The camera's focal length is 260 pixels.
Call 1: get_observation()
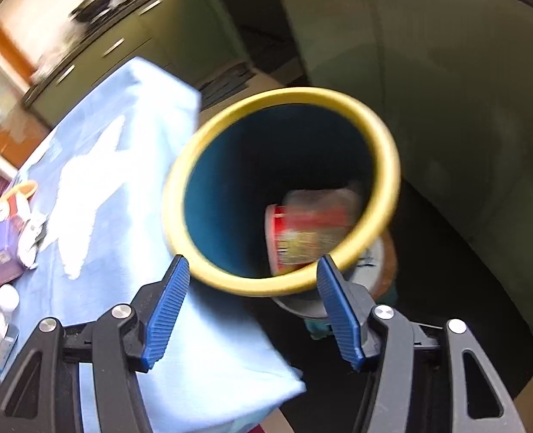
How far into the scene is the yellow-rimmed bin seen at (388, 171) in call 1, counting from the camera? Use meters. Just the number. 0.198
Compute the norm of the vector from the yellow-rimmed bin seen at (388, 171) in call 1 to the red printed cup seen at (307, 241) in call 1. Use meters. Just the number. 0.159
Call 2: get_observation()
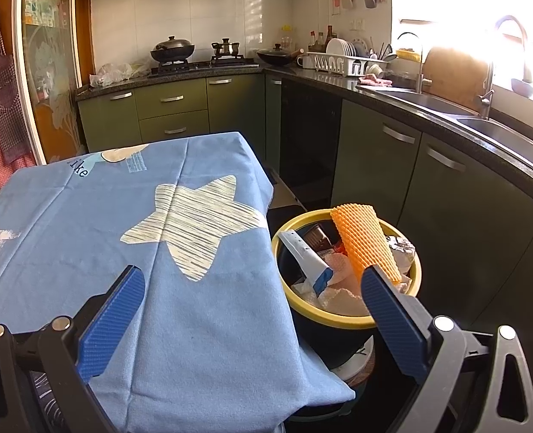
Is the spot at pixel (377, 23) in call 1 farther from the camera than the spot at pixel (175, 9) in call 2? nope
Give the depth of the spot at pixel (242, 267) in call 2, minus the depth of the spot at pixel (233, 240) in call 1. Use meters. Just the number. -0.068
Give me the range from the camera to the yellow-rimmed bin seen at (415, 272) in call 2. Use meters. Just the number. 0.336
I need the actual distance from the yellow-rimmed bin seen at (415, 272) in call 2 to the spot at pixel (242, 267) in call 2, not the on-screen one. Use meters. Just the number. 0.249
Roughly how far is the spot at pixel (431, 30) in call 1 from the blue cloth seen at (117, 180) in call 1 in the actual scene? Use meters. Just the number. 0.544
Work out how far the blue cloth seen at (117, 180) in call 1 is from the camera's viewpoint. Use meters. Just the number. 0.244
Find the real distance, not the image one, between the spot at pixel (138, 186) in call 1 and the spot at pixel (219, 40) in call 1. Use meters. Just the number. 1.600
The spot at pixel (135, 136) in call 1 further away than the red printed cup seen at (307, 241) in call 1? nope
